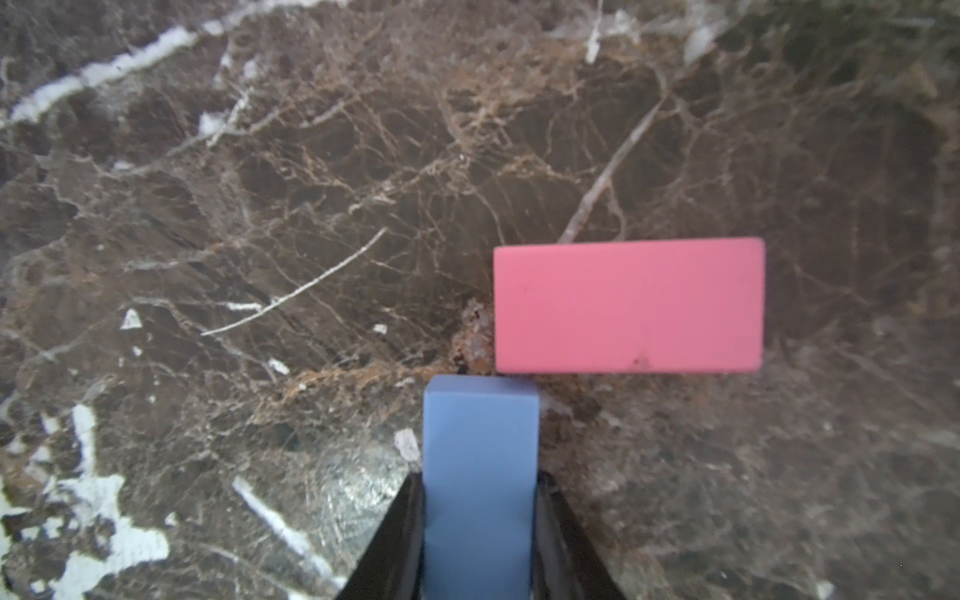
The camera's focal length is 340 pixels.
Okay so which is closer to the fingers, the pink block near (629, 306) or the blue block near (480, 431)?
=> blue block
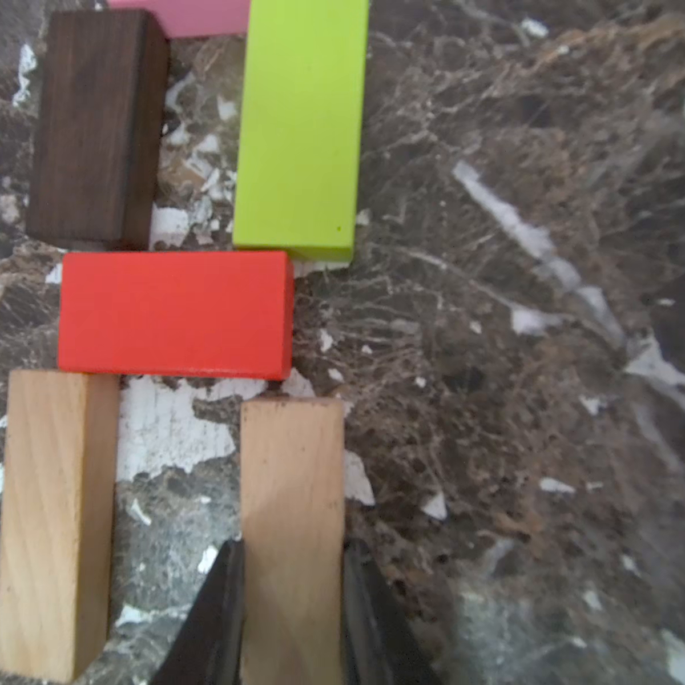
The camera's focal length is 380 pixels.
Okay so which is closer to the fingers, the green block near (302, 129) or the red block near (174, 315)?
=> red block
